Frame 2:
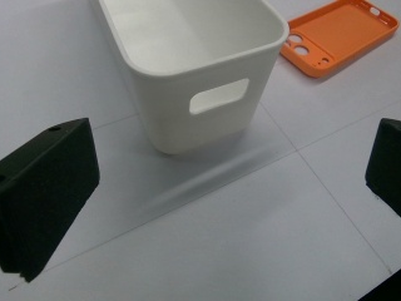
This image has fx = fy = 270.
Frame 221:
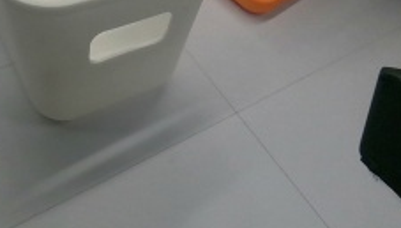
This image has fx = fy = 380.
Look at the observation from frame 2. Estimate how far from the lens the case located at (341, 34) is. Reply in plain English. The case located at (341, 34) has a depth from the camera of 29.9 cm.
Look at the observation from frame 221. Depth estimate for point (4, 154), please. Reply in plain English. Relative to the camera, point (4, 154) sits at a depth of 18.9 cm.
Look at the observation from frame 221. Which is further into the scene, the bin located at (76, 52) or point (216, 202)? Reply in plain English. Ranking the bin located at (76, 52) and point (216, 202) by depth, the farther comes out as point (216, 202).
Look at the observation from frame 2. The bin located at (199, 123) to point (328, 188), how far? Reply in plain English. The 3D distance between the bin located at (199, 123) and point (328, 188) comes to 11.3 cm.
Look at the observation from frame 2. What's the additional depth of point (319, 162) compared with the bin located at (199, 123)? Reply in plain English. Depth-wise, point (319, 162) exceeds the bin located at (199, 123) by 3.1 cm.
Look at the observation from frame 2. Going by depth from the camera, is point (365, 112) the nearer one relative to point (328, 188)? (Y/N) N
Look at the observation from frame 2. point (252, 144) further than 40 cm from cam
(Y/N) N
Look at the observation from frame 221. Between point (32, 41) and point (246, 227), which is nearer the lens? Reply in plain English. From the camera's viewpoint, the closer of point (246, 227) and point (32, 41) is point (32, 41).
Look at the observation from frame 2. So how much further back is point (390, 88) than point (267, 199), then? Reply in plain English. Along the depth axis, point (390, 88) lies beyond point (267, 199) by 6.0 cm.
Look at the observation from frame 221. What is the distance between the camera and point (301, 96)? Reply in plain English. Relative to the camera, point (301, 96) sits at a depth of 25.8 cm.
